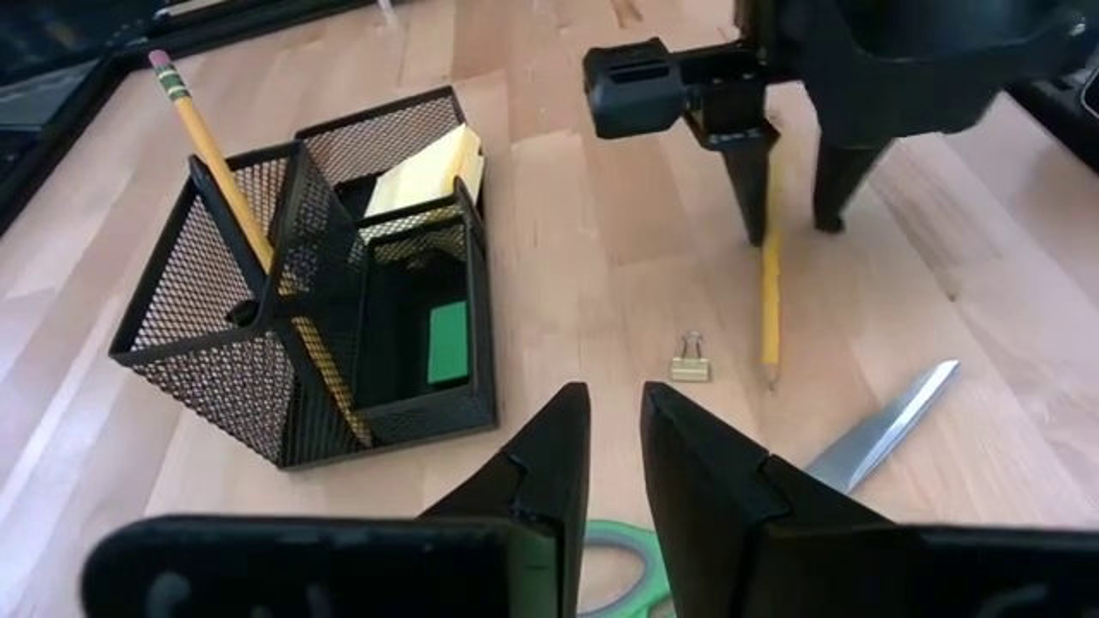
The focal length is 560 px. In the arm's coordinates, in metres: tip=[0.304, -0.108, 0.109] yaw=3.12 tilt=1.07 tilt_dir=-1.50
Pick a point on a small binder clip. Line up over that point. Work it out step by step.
Small binder clip: at (691, 359)
Spot straight below the gripper: (644, 580)
Error right in the image ≈ 0.030 m
Error up in the image ≈ 0.088 m
Image right, in the arm's axes = (cos(yaw), sin(yaw)) = (cos(3.12), sin(3.12)) = (-1.000, 0.022)
Image up, in the arm's axes = (-sin(yaw), cos(yaw)) = (-0.022, -1.000)
Move = error right × image right + error up × image up = 0.030 × (-1.000, 0.022) + 0.088 × (-0.022, -1.000) = (-0.032, -0.087) m
Target = tip + move = (0.304, -0.108) + (-0.032, -0.087) = (0.272, -0.195) m
Distance to move = √((-0.032)² + (-0.087)²) = 0.093 m
Lined up before the move (within 0.02 m)? 0.093 ≥ 0.02, so no
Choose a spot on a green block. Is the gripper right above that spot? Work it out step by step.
Green block: at (449, 340)
Spot straight below the gripper: (644, 580)
Error right in the image ≈ -0.080 m
Error up in the image ≈ 0.107 m
Image right, in the arm's axes = (cos(yaw), sin(yaw)) = (cos(3.12), sin(3.12)) = (-1.000, 0.022)
Image up, in the arm's axes = (-sin(yaw), cos(yaw)) = (-0.022, -1.000)
Move = error right × image right + error up × image up = -0.080 × (-1.000, 0.022) + 0.107 × (-0.022, -1.000) = (0.078, -0.109) m
Target = tip + move = (0.304, -0.108) + (0.078, -0.109) = (0.382, -0.217) m
Distance to move = √(0.078² + (-0.109)²) = 0.134 m
Lined up (within 0.02 m)? 0.134 ≥ 0.02, so no
